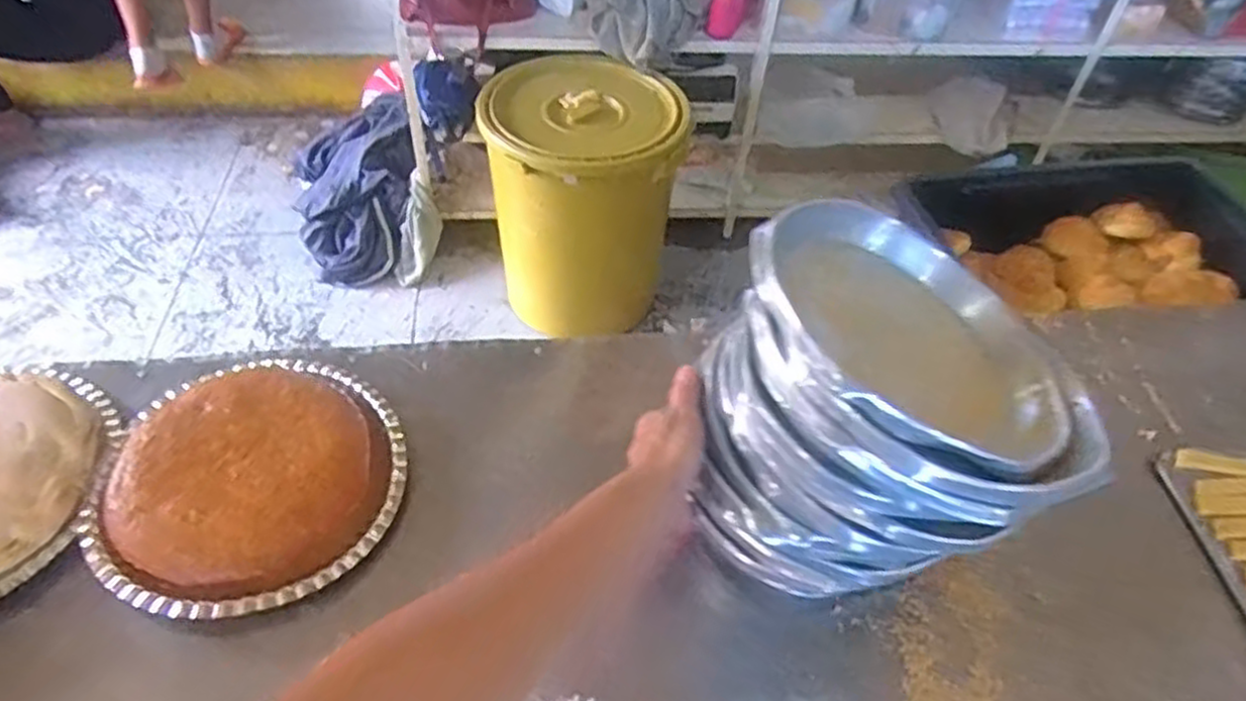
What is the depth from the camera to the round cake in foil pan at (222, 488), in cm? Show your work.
Edges: (87, 499), (404, 497)
True size parallel to the image plane ≈ 23.9 cm
Size in pixels = √((404 − 87)² + (499 − 497)²) = 317 px
Focal length ≈ 750 px
Distance = focal length × true size / size in pixels = 750 × 23.9 / 317 = 56.5 cm
